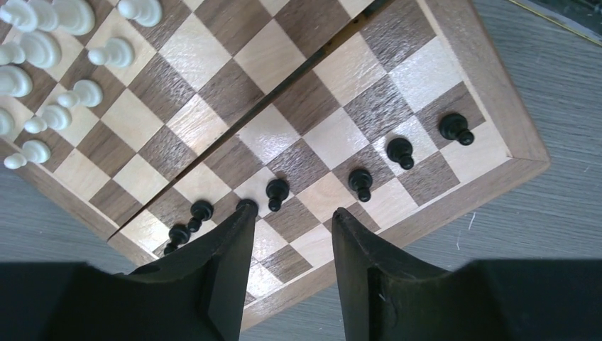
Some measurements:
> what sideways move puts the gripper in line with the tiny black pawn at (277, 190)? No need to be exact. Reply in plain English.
Looks like 1 centimeter left.
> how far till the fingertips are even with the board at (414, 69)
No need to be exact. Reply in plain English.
The board at (414, 69): 7 centimeters.
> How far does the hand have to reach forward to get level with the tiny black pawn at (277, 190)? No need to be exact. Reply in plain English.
4 centimeters ahead.
